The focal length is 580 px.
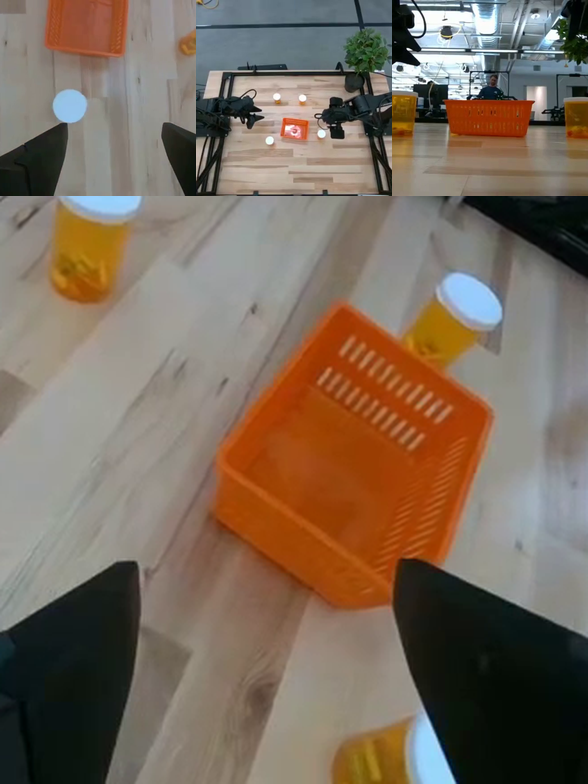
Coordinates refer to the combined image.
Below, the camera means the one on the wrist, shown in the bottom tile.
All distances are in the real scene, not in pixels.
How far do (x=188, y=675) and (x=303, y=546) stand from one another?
0.079 meters

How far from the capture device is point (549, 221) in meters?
0.618

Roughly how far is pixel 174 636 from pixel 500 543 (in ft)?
0.738

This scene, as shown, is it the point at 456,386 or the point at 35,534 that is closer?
the point at 35,534

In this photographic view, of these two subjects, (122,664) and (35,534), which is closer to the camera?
(122,664)

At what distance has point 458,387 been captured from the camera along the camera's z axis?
34.9 cm

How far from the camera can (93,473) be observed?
28.1 cm

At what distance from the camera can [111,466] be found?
0.944 ft

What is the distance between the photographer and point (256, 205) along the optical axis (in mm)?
458

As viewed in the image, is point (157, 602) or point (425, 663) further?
point (157, 602)

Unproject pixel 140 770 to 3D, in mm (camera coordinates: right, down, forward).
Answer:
(-62, 113, 228)

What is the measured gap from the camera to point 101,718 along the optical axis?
0.081 meters

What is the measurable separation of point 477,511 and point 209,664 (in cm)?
21.3

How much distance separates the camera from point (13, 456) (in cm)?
26.7

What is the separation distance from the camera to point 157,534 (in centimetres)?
28.1

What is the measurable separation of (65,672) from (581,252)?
70.1cm

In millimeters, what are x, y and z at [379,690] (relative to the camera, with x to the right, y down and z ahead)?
(41, 99, 295)
